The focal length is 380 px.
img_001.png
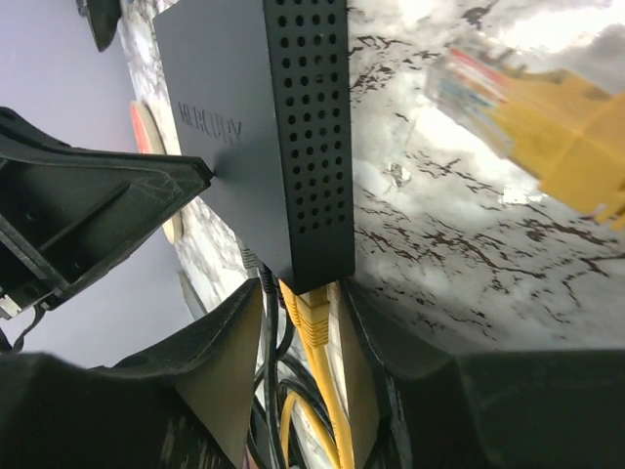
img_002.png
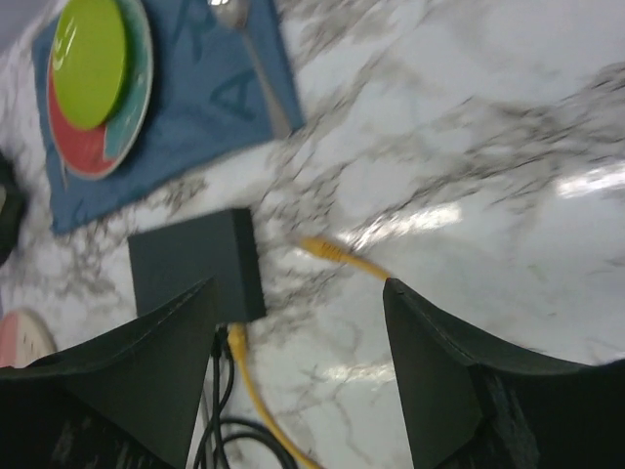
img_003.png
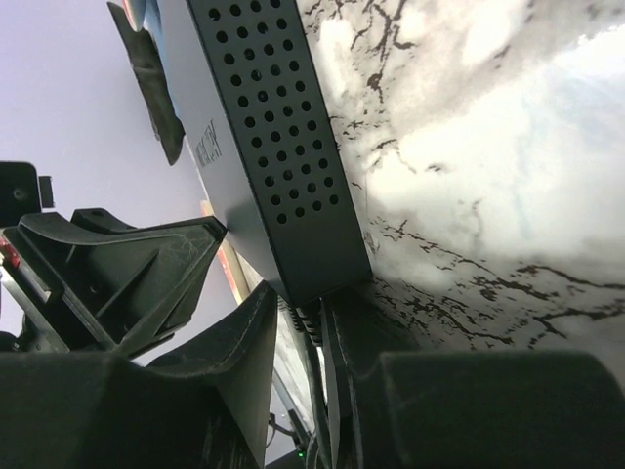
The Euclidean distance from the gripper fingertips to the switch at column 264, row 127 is 7.2 cm.
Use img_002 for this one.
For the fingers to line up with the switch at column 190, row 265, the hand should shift 10.8 cm left.
